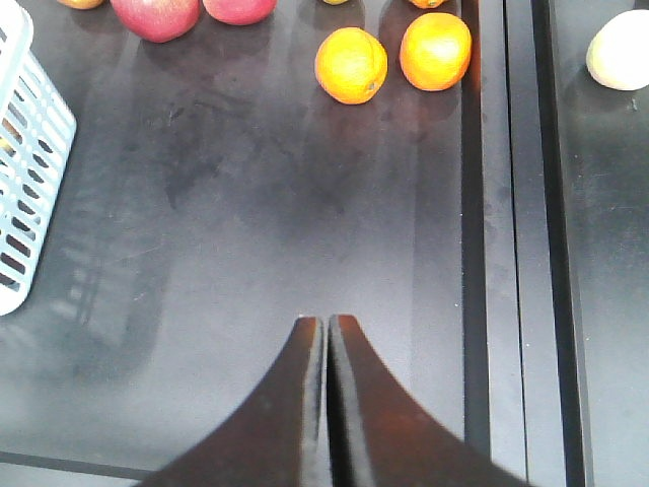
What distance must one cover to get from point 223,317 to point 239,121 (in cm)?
21.6

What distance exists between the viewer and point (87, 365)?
44.7cm

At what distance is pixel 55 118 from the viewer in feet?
1.615

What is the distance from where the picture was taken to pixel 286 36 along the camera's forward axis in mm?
593

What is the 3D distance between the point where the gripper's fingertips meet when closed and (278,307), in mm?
351

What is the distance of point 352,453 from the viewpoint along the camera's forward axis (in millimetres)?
70

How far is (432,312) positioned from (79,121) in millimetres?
425

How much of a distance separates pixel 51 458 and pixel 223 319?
17.6cm

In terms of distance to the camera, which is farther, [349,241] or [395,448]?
[349,241]

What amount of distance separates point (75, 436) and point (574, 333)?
42.9cm

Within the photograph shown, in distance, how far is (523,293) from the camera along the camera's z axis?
0.397 m

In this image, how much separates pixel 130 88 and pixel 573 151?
482 mm

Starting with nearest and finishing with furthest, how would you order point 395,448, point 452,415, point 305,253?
1. point 395,448
2. point 452,415
3. point 305,253

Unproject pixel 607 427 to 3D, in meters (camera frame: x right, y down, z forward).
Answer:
(0.231, 0.161, 0.409)

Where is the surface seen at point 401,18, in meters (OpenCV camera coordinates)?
(0.093, -0.249, 0.597)

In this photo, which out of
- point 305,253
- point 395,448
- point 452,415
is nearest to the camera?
point 395,448

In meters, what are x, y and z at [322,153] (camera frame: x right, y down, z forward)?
(0.000, -0.079, 0.528)

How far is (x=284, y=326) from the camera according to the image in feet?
1.508

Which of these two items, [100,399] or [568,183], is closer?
[100,399]

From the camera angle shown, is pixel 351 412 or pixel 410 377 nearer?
pixel 351 412

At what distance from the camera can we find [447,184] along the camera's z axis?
50.9 centimetres

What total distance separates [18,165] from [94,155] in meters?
0.100

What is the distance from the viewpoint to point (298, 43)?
589 millimetres

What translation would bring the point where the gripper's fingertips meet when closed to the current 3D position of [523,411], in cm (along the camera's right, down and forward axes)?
(14.6, 10.3, 24.8)

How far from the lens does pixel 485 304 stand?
0.398m

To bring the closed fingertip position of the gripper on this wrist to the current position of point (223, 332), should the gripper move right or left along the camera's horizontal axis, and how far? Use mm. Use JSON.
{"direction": "left", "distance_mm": 90}

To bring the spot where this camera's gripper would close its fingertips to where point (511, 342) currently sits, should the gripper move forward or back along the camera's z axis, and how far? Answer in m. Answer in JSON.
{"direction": "forward", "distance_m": 0.264}
